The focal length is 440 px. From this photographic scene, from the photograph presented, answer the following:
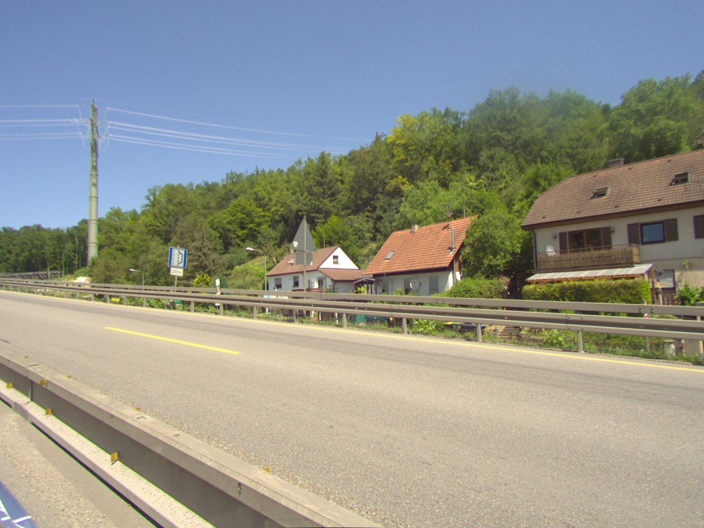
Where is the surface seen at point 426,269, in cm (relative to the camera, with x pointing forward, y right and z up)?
(3679, 618, -43)

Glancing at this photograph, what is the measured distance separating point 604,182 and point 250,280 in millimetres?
50522

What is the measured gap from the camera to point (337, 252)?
5322 centimetres

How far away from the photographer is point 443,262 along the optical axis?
36238 mm

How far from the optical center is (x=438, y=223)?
49.6 metres

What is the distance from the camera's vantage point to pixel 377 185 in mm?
79163

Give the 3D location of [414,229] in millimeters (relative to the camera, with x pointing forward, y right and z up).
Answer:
(43556, 6122, 3301)

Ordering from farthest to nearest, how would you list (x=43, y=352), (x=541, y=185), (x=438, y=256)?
(x=541, y=185), (x=438, y=256), (x=43, y=352)

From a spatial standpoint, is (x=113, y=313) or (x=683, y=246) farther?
(x=683, y=246)

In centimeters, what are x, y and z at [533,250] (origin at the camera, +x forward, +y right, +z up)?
(3432, 1395, 104)

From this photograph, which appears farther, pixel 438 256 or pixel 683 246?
pixel 438 256

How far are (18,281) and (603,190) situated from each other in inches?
1635

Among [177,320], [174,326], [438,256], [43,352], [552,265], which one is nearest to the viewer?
[43,352]

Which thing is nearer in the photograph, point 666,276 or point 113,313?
point 113,313

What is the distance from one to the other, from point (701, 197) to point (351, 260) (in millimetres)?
36054

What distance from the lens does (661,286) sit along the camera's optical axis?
2383 centimetres

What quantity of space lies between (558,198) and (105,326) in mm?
29000

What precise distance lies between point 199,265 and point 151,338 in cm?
4842

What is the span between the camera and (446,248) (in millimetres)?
37503

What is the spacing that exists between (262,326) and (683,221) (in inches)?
947

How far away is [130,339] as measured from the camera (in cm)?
970

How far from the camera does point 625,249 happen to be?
24.9 metres

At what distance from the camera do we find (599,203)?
91.7ft
